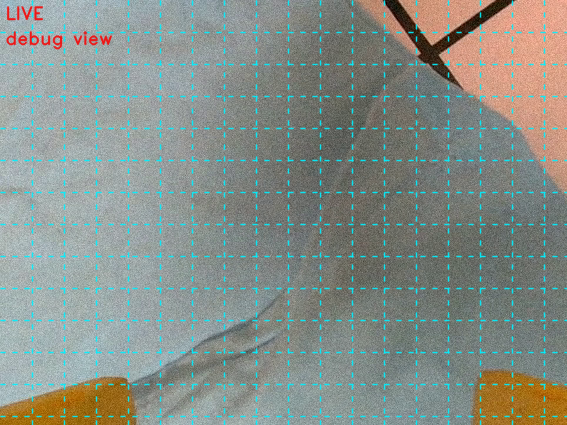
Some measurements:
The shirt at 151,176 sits thirteen centimetres from the gripper's fingertips.
